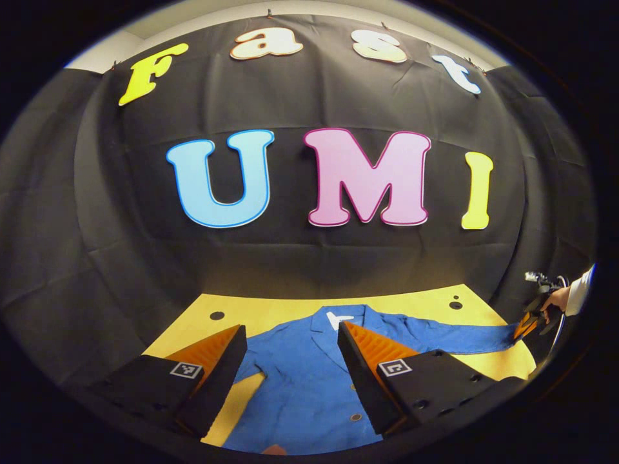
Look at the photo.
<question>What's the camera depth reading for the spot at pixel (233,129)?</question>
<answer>Roughly 47.8 cm</answer>
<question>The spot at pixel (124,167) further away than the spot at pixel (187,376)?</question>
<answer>Yes</answer>
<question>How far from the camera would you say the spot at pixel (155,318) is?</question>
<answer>Roughly 66.9 cm</answer>
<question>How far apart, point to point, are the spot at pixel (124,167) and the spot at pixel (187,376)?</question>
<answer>Roughly 84.1 cm</answer>
